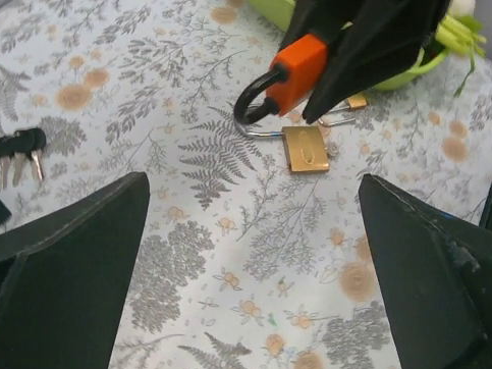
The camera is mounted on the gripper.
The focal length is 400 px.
The approach-axis offset between the TCP and the orange padlock seen at [296, 73] is 7.0 centimetres.
For the fingers to line up with the orange padlock seen at [296, 73], the hand should shift 2.1 centimetres to the right.
